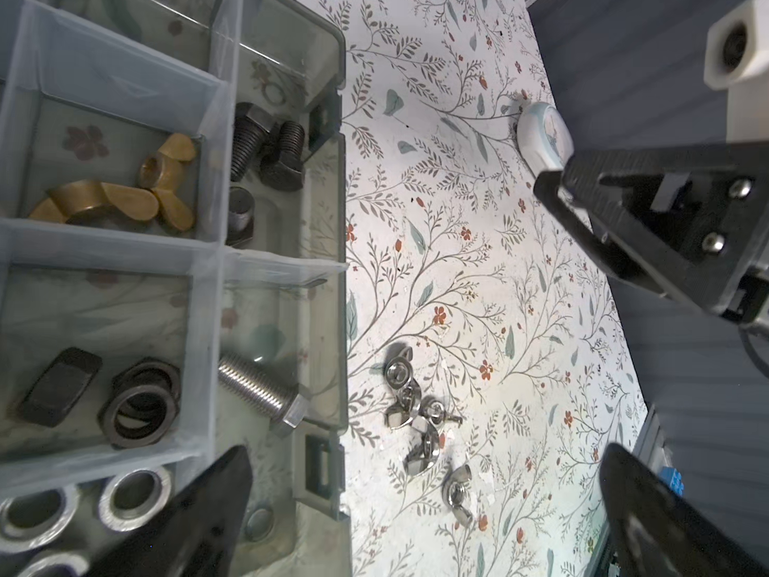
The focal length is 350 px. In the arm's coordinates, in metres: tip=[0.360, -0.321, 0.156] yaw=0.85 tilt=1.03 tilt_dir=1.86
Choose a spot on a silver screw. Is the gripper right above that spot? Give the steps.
Silver screw: at (259, 389)
Where the gripper would land: (249, 434)
Gap right in the picture: about -0.004 m
Gap up in the picture: about 0.021 m
Picture right, in the arm's axes = (cos(yaw), sin(yaw)) = (cos(0.85), sin(0.85)) = (0.660, 0.751)
Picture up, in the arm's axes = (-sin(yaw), cos(yaw)) = (-0.751, 0.660)
Move = gap right * picture right + gap up * picture up = -0.004 * (0.660, 0.751) + 0.021 * (-0.751, 0.660) = (-0.018, 0.011) m
Target = tip + move = (0.360, -0.321) + (-0.018, 0.011) = (0.342, -0.310) m
Length of the move = sqrt((-0.018)^2 + 0.011^2) = 0.021 m
Lined up (within 0.02 m)? 0.021 >= 0.02, so no
